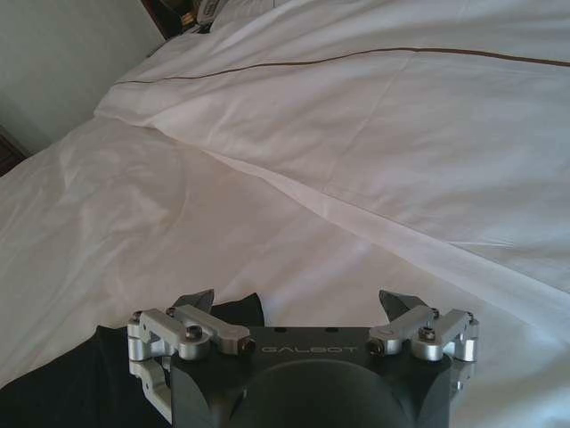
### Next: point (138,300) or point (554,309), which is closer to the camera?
point (554,309)

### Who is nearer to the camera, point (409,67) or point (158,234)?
point (409,67)

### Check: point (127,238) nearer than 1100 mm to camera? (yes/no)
yes

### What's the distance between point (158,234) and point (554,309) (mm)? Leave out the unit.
443

